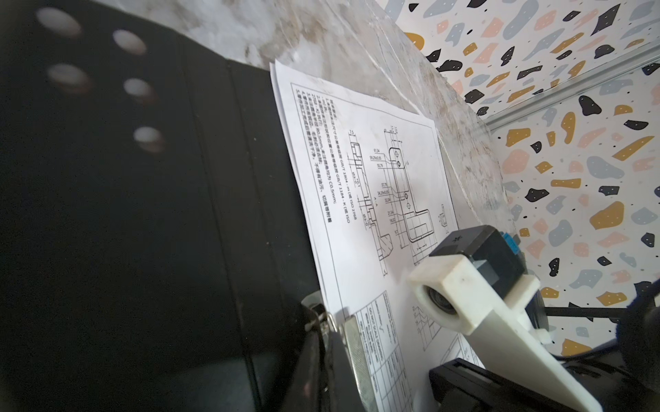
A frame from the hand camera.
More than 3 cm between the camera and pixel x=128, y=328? Yes
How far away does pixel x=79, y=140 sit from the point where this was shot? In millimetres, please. 61 mm
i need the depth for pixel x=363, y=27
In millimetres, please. 204 mm
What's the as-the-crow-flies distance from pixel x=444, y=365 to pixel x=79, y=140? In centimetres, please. 21.4 cm
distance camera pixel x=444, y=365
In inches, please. 6.3 in
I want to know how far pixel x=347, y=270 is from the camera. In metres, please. 0.121 m
